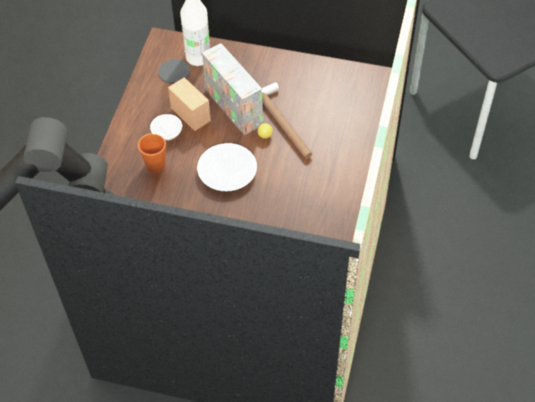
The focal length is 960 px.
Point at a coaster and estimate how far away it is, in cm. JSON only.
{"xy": [174, 70], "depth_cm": 292.7}
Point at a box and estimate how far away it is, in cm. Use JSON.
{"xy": [189, 104], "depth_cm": 273.4}
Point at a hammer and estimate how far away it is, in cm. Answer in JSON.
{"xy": [283, 121], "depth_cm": 278.1}
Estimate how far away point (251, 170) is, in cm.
269.4
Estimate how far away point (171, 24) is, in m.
4.061
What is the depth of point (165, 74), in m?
2.920
